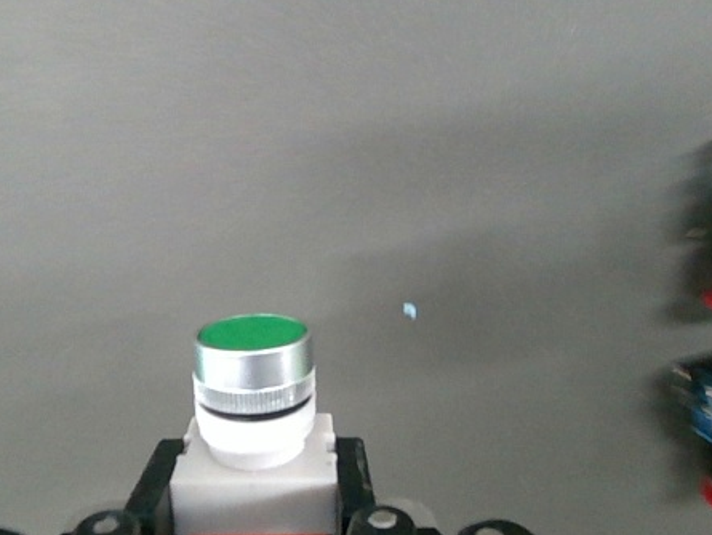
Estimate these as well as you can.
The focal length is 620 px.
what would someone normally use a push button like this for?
Pressing to start or switch something on
I need to know if the green-capped button at (250, 396) is closer than 18cm to the camera. Write 1 for yes and 0 for no.
1
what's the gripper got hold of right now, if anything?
Looks like a white block with a green-topped push button
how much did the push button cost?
Can't tell that from a photo
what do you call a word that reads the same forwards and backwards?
A palindrome
What is the depth value of point (709, 325), in centimetres?
30.1cm.
Could you tell me how far apart the green-capped button at (250, 396) and point (250, 127) really are, in centimetres?
15.1cm.
What's the depth of point (440, 194) in this frame, in centimetres?
27.0cm.
